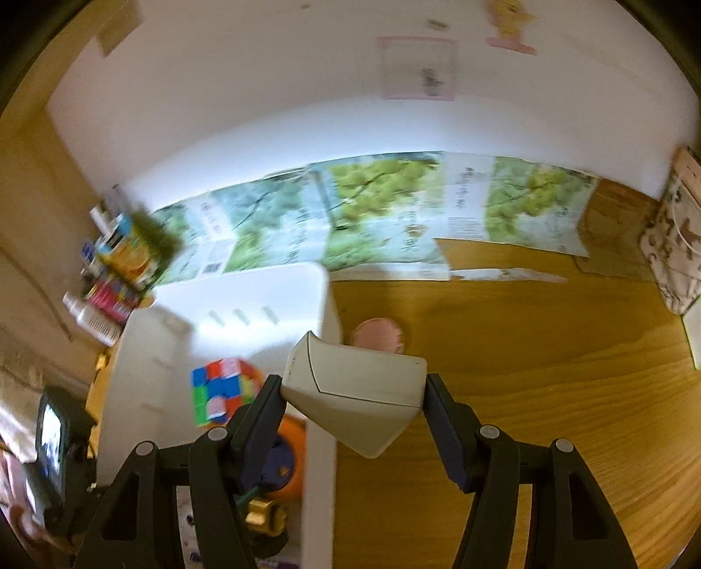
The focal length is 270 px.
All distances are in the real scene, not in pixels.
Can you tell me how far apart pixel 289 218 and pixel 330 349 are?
30.4 centimetres

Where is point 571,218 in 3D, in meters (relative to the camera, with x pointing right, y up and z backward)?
(0.314, 0.133, -0.282)

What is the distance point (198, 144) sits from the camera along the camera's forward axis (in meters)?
0.257

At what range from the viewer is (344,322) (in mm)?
288

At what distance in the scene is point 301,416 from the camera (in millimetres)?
222

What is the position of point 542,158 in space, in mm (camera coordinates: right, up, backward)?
(222, 179, -224)

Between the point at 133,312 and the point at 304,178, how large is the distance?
0.875 ft

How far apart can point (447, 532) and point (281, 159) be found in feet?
1.390

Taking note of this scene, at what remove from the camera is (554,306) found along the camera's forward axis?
0.249m

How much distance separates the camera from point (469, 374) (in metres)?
0.234

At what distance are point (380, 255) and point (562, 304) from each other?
0.233 metres

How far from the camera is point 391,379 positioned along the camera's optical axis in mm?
107

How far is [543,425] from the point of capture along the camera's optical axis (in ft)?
0.624

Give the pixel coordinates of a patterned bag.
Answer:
(675, 244)

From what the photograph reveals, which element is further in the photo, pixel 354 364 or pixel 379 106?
pixel 379 106

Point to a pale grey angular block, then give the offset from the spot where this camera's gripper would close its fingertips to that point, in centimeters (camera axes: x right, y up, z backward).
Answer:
[355, 394], offset (-0.1, 0.3, 2.4)

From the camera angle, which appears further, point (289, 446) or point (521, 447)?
point (289, 446)

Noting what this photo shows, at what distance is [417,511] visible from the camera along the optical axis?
0.580ft
